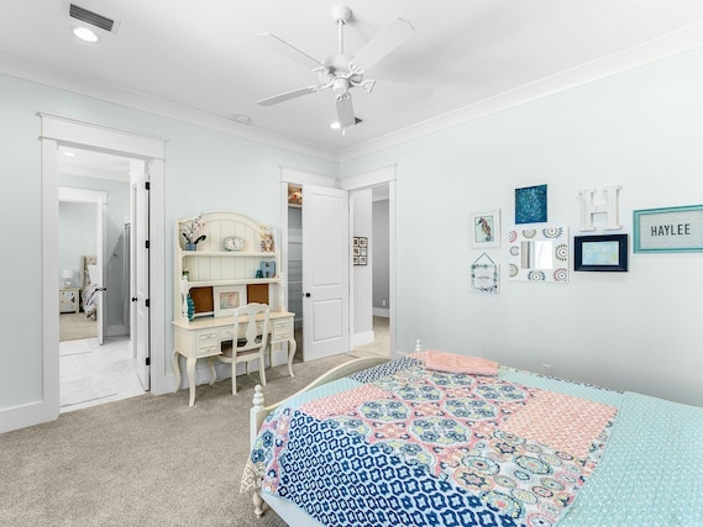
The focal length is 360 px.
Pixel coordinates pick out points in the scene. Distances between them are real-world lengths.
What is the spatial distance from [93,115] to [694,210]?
4614mm

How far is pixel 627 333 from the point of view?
9.00ft

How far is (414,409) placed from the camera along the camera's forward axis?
1710 mm

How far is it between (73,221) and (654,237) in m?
9.55

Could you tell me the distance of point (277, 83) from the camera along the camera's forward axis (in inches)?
119

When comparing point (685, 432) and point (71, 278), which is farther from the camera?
point (71, 278)

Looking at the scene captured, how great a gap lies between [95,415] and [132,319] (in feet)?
4.96

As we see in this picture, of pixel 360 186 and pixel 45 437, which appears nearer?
pixel 45 437

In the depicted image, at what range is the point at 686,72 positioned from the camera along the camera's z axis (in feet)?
8.21

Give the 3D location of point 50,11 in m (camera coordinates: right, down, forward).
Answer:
(-1.85, -1.55, 2.10)

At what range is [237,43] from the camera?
2.45 m

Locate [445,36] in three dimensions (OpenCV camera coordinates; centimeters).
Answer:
(62, -152, 240)

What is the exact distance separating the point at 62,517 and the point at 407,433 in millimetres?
1846

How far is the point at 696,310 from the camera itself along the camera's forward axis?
8.14 feet

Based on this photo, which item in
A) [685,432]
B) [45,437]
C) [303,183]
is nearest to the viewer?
[685,432]

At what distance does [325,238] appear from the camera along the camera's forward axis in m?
4.66

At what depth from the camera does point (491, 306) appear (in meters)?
3.45

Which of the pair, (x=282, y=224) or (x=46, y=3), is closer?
(x=46, y=3)

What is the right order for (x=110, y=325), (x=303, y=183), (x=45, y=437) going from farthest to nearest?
(x=110, y=325)
(x=303, y=183)
(x=45, y=437)

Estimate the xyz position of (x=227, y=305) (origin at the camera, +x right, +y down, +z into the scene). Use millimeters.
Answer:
(-1352, 456, 3813)

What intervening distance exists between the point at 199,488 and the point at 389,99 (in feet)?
11.1

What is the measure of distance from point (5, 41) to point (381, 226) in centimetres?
685

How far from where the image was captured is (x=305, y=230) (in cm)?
444
